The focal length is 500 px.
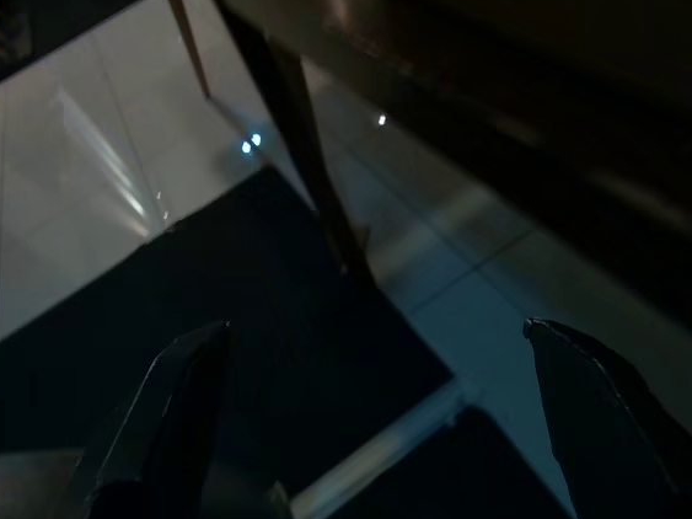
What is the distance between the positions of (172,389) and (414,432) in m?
0.86

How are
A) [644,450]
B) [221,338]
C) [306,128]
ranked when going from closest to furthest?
1. [644,450]
2. [221,338]
3. [306,128]

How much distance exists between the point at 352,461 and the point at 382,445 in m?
0.06

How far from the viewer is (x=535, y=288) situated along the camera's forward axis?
38.13 inches

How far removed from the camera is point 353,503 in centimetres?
83.4

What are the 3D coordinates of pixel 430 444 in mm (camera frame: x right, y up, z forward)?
(146, -320, 851)

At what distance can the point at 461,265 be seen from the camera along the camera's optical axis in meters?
1.06

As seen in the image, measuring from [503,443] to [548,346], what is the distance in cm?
79.6

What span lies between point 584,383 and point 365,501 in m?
0.84

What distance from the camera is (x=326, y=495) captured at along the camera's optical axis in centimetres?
85.7

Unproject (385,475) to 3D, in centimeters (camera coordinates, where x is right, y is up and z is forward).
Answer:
(6.7, -37.1, 84.5)

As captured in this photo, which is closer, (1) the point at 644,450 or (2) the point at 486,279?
(1) the point at 644,450

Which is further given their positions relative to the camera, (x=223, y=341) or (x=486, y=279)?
(x=486, y=279)

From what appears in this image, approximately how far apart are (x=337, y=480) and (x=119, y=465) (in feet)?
2.87

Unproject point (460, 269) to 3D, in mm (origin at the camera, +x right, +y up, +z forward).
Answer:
(241, -23, 1051)

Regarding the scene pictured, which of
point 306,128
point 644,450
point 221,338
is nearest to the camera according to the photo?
point 644,450

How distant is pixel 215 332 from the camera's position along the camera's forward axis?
102mm

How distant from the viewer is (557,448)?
0.333ft

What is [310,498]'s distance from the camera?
86.2cm

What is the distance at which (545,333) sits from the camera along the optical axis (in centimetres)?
10.7

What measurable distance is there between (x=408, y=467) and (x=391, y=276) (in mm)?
412

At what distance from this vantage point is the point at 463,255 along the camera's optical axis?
3.515 ft
